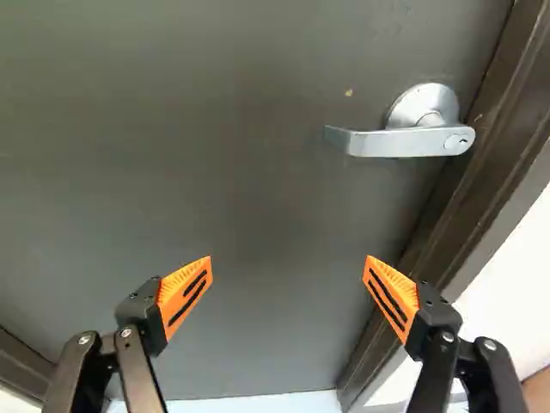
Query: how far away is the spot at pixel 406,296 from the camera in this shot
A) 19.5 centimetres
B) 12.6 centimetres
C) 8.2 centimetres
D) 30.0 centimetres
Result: B
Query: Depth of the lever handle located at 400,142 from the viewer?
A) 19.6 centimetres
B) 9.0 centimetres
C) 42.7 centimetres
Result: A
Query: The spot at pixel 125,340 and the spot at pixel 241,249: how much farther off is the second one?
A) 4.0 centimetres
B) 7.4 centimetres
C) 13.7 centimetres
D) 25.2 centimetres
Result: D
